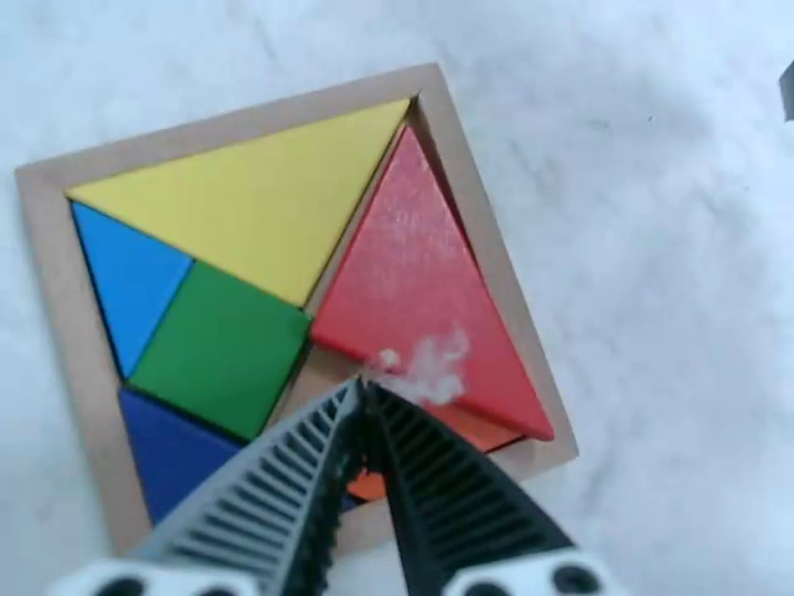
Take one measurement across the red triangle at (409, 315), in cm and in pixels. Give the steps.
Physical size: about 4.5 cm
Endpoints: (337, 349), (482, 282)
Size in pixels = sqrt((482 - 337)^2 + (349 - 282)^2) = 160 px
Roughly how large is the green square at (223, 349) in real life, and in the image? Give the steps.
Physical size: about 3.6 cm
Endpoints: (192, 412), (254, 289)
Size in pixels = sqrt((254 - 192)^2 + (412 - 289)^2) = 138 px
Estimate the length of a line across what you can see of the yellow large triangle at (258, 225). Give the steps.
Physical size: about 4.4 cm
Endpoints: (237, 144), (277, 294)
Size in pixels = sqrt((277 - 237)^2 + (294 - 144)^2) = 155 px
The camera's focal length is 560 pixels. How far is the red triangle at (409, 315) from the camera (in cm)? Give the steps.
Depth = focal length * physical size / size in pixels = 560 * 4.5 / 160 = 15.8 cm
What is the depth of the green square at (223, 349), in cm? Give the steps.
Depth = focal length * physical size / size in pixels = 560 * 3.6 / 138 = 14.6 cm
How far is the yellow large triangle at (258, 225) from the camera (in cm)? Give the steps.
Depth = focal length * physical size / size in pixels = 560 * 4.4 / 155 = 15.9 cm
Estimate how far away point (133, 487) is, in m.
0.142
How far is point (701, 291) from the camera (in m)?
0.175
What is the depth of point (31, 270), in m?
0.154
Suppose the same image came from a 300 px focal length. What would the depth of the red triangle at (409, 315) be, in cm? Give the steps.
Depth = focal length * physical size / size in pixels = 300 * 4.5 / 160 = 8.4 cm
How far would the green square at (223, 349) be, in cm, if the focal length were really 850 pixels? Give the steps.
Depth = focal length * physical size / size in pixels = 850 * 3.6 / 138 = 22.2 cm
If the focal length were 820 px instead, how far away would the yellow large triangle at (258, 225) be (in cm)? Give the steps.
Depth = focal length * physical size / size in pixels = 820 * 4.4 / 155 = 23.3 cm
